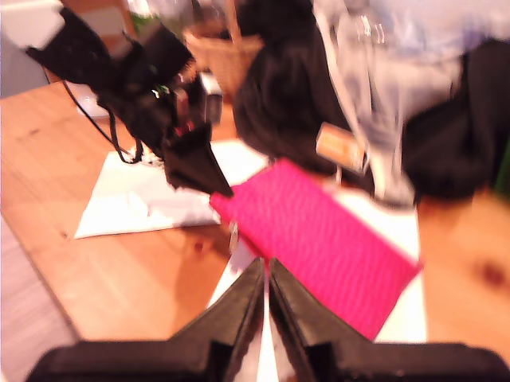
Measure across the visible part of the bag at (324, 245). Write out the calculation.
Physical size ≈ 20.2 cm
Opposite edges: (242, 184), (397, 300)
Size in pixels = √((397 - 242)² + (300 - 184)²) = 194 px
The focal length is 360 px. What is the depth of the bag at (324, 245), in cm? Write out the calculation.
Distance = focal length × physical size / size in pixels = 360 × 20.2 / 194 = 37.5 cm
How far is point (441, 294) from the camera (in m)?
0.374
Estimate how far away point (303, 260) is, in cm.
35.2
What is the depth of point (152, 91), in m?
0.412
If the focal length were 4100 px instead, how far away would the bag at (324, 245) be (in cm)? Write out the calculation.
Distance = focal length × physical size / size in pixels = 4100 × 20.2 / 194 = 426.9 cm
